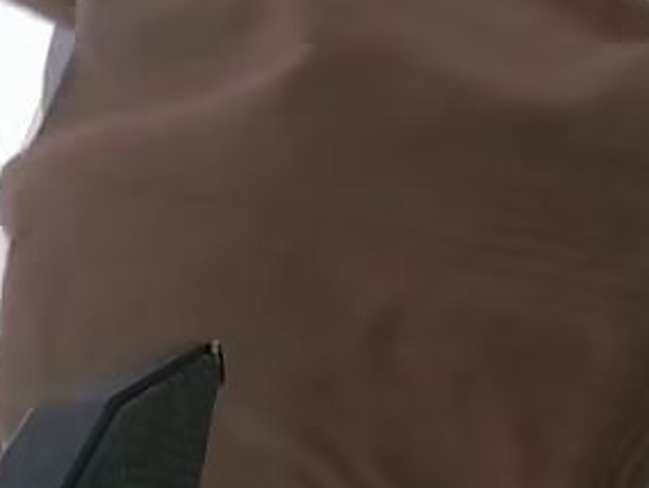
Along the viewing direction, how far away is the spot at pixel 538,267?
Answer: Roughly 6.6 inches.
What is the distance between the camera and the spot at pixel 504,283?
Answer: Roughly 6.6 inches.
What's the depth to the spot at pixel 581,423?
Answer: Roughly 6.3 inches.
